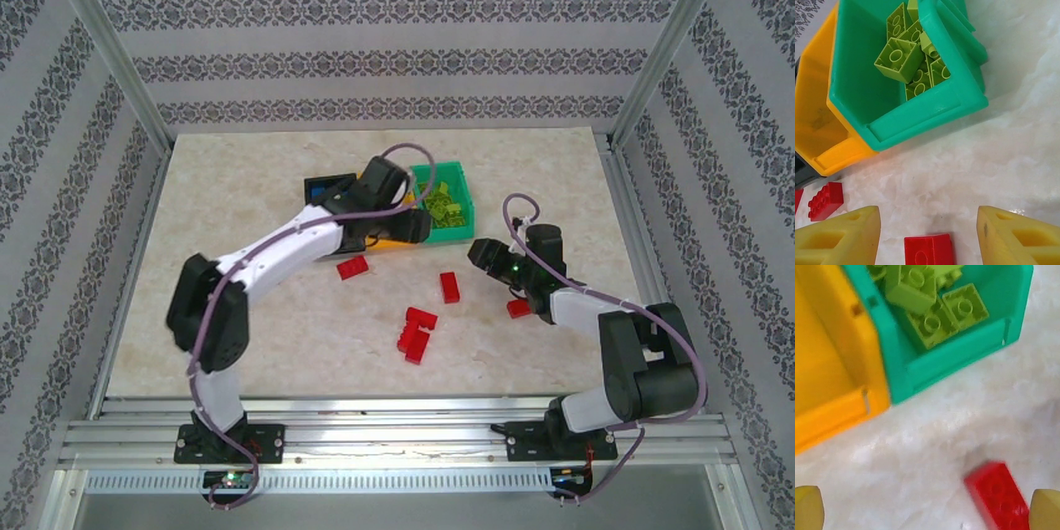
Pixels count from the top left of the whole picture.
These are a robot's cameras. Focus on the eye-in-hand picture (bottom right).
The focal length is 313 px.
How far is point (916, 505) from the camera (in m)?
0.241
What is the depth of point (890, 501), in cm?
23.6
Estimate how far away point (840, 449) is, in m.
0.231
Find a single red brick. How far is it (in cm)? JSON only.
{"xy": [997, 505], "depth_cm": 23.8}
